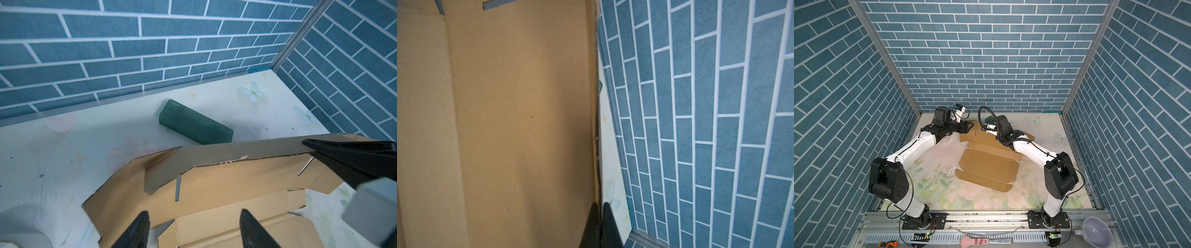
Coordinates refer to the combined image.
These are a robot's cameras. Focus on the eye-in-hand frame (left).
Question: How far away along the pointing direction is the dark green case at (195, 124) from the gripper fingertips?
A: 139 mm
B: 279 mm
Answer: B: 279 mm

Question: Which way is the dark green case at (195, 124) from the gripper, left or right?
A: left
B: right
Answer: B: right

